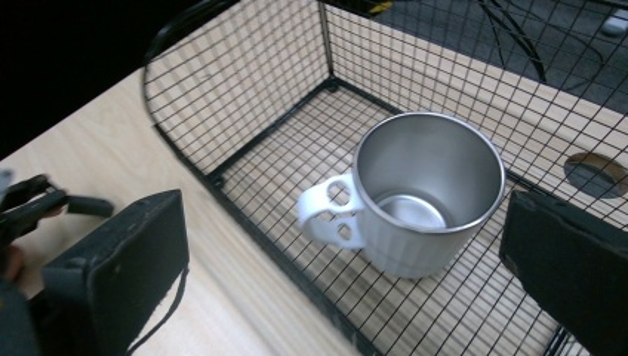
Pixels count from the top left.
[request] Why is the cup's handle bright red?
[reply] It isn't red; the handle is white.
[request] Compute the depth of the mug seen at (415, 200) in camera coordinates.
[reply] 28.4cm from the camera.
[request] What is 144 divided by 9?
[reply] 144 divided by 9 is 16.
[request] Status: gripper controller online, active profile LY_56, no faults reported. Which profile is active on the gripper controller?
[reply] The active profile is LY_56.
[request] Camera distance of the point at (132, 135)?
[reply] Approximately 40.7cm.
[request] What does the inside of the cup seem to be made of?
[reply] Shiny metal, probably stainless steel.
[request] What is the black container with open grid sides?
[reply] It is a wire basket.
